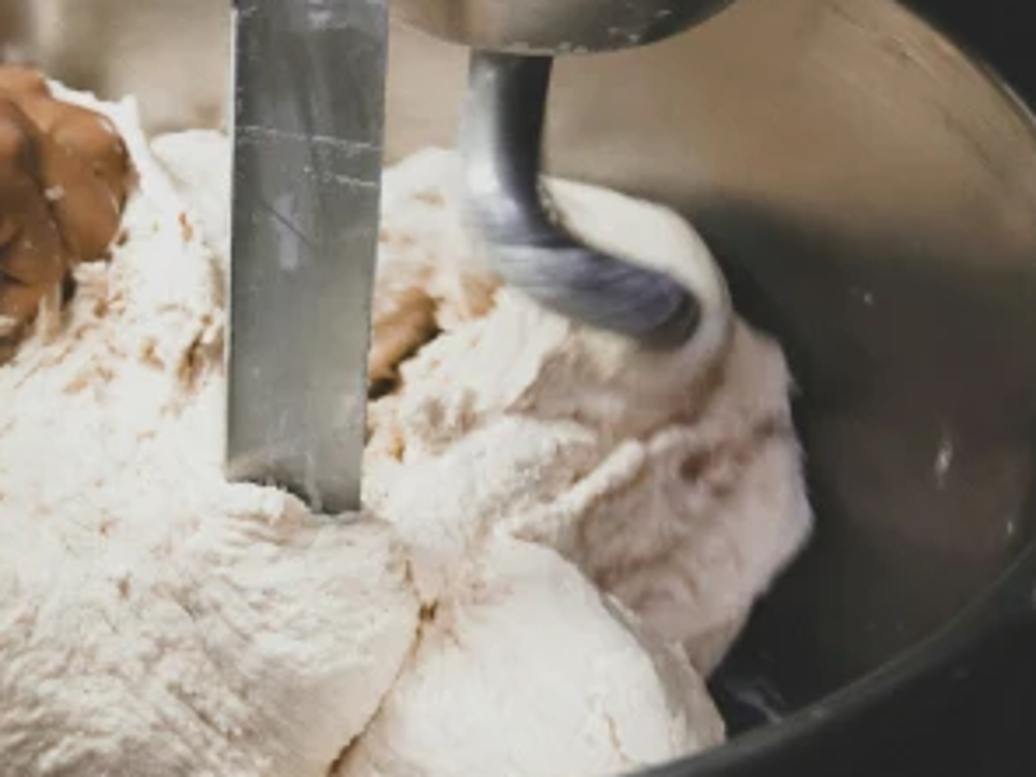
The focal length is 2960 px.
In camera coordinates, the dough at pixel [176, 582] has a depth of 81.9 cm.
